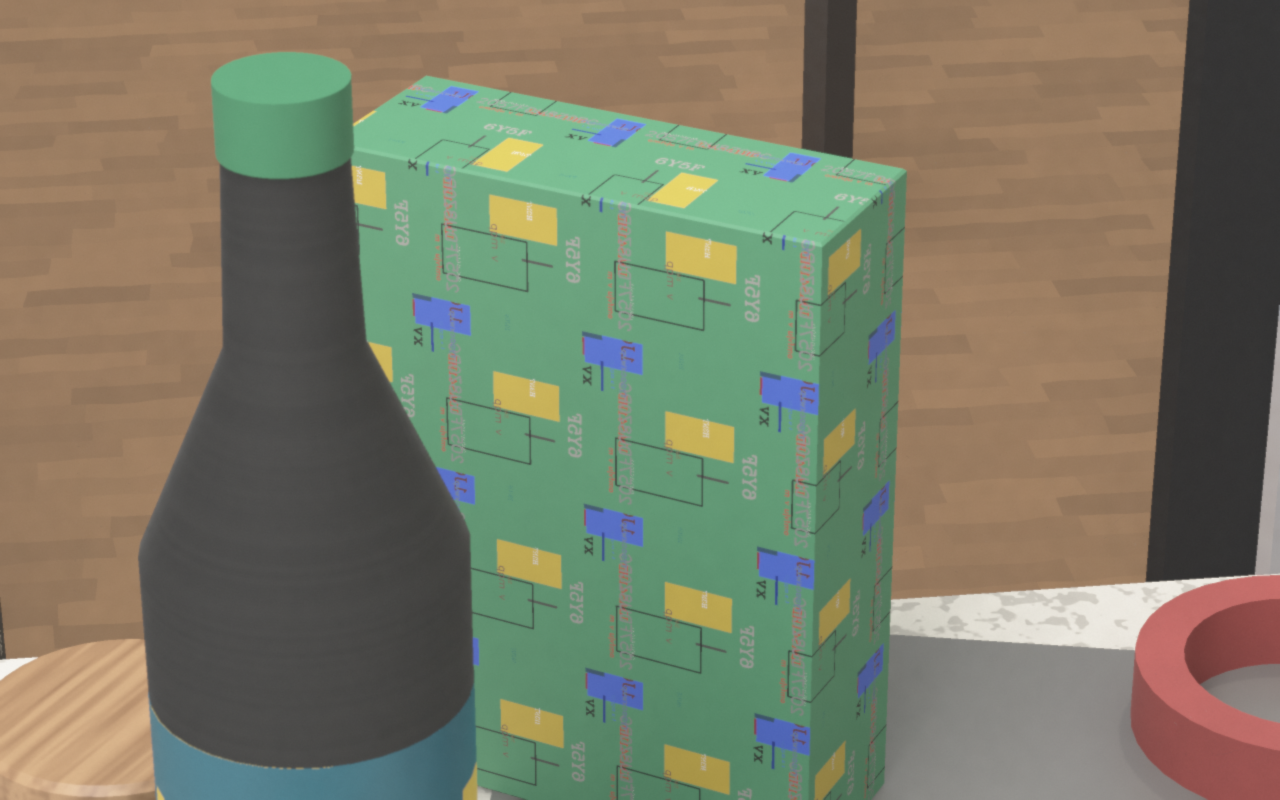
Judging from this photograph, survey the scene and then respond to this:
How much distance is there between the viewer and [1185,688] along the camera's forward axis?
1.05 m

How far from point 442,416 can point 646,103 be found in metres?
3.02

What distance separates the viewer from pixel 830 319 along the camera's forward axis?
0.93 meters

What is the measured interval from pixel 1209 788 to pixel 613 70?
3095 mm

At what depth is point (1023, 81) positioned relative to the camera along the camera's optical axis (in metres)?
4.05

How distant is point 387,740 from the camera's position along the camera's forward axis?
0.79m

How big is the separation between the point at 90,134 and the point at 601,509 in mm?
3014

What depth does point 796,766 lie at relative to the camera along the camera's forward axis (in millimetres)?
987

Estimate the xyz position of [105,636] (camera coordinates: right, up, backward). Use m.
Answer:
(-0.451, -0.199, -2.945)

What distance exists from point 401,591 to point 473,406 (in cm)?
21.7

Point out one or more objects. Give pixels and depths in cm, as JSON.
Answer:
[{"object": "bottle", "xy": [303, 502], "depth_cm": 76.5}]

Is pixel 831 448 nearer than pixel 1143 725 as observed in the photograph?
Yes

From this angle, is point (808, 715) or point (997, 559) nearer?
point (808, 715)

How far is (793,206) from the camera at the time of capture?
36.71 inches

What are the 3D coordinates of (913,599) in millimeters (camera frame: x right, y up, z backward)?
(90, -66, -1148)

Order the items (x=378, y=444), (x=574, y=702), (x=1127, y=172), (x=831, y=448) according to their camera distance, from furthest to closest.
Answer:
(x=1127, y=172) → (x=574, y=702) → (x=831, y=448) → (x=378, y=444)

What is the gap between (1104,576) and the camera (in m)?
3.03

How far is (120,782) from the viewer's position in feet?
2.84
